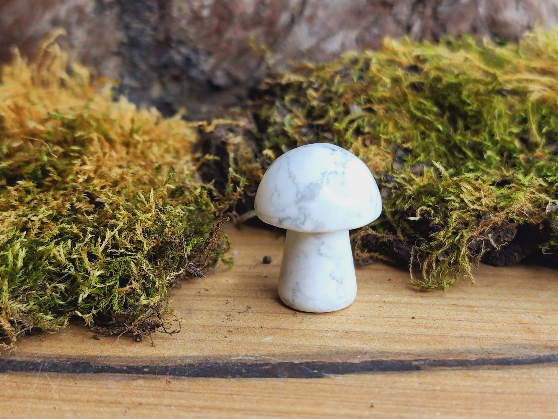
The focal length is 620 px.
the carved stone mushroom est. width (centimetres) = 2.3
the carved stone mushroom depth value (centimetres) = 11.8
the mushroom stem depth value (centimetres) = 12.8
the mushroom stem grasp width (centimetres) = 1.6
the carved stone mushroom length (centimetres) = 3.3
